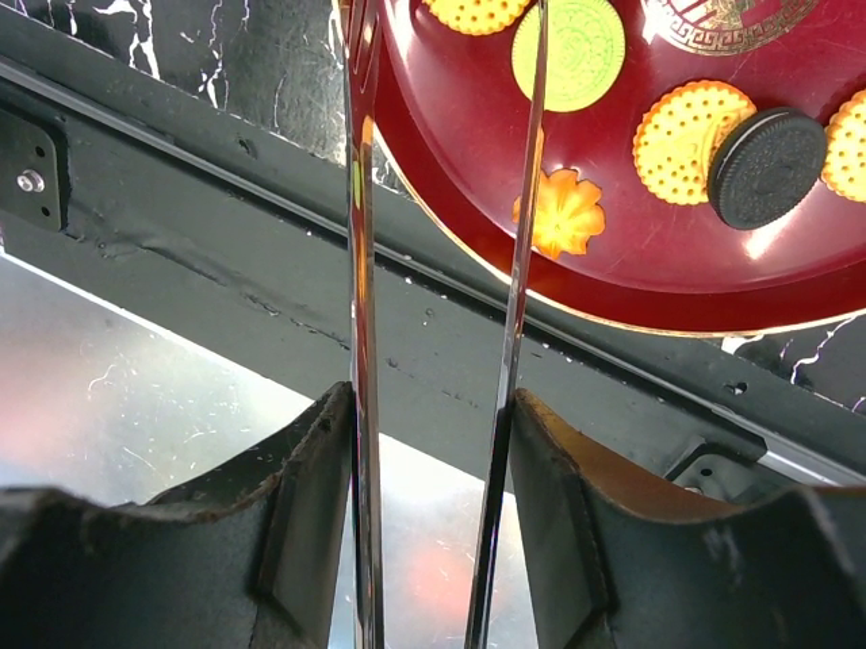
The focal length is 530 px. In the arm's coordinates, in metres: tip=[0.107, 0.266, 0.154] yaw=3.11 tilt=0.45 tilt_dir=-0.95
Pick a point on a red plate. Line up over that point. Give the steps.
Red plate: pixel (669, 269)
Going straight down, the gripper lands at: (511, 237)
Gap right in the image ≈ 0.076 m
Gap up in the image ≈ -0.012 m
Image right, in the arm's axes = (cos(yaw), sin(yaw)) = (cos(3.11), sin(3.11)) = (-1.000, 0.032)
Image up, in the arm's axes = (-sin(yaw), cos(yaw)) = (-0.032, -1.000)
Move = gap right × image right + gap up × image up = 0.076 × (-1.000, 0.032) + (-0.012) × (-0.032, -1.000) = (-0.076, 0.014) m
Goal = tip + move = (0.107, 0.266) + (-0.076, 0.014) = (0.031, 0.280) m
Length of the move = √((-0.076)² + 0.014²) = 0.077 m
Lined up before moving (within 0.02 m)? 0.077 ≥ 0.02, so no
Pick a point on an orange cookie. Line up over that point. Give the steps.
Orange cookie: pixel (678, 138)
Going straight down, the gripper lands at: (511, 237)
Gap right in the image ≈ 0.067 m
Gap up in the image ≈ 0.051 m
Image right, in the arm's axes = (cos(yaw), sin(yaw)) = (cos(3.11), sin(3.11)) = (-1.000, 0.032)
Image up, in the arm's axes = (-sin(yaw), cos(yaw)) = (-0.032, -1.000)
Move = gap right × image right + gap up × image up = 0.067 × (-1.000, 0.032) + 0.051 × (-0.032, -1.000) = (-0.069, -0.049) m
Goal = tip + move = (0.107, 0.266) + (-0.069, -0.049) = (0.038, 0.217) m
Length of the move = √((-0.069)² + (-0.049)²) = 0.085 m
Lined up before moving (within 0.02 m)? 0.085 ≥ 0.02, so no
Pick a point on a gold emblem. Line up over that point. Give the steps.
Gold emblem: pixel (711, 27)
Going straight down, the gripper lands at: (511, 237)
Gap right in the image ≈ 0.072 m
Gap up in the image ≈ 0.091 m
Image right, in the arm's axes = (cos(yaw), sin(yaw)) = (cos(3.11), sin(3.11)) = (-1.000, 0.032)
Image up, in the arm's axes = (-sin(yaw), cos(yaw)) = (-0.032, -1.000)
Move = gap right × image right + gap up × image up = 0.072 × (-1.000, 0.032) + 0.091 × (-0.032, -1.000) = (-0.075, -0.089) m
Goal = tip + move = (0.107, 0.266) + (-0.075, -0.089) = (0.032, 0.177) m
Length of the move = √((-0.075)² + (-0.089)²) = 0.116 m
Lined up before moving (within 0.02 m)? 0.116 ≥ 0.02, so no
